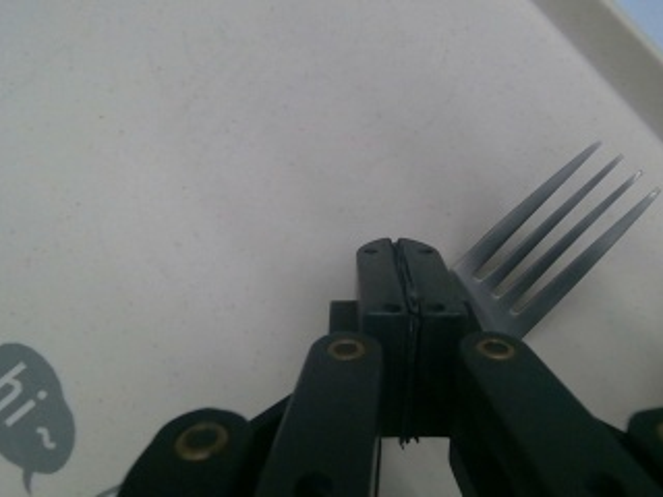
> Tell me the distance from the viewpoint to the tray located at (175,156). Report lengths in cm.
12.6 cm
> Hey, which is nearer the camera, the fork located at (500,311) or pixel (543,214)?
The fork located at (500,311)
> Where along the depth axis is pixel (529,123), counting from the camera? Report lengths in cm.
12.6 cm
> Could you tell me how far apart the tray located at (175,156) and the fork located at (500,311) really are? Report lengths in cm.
9.3 cm
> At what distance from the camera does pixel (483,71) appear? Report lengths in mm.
131 mm
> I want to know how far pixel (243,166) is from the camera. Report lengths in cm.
12.4 cm
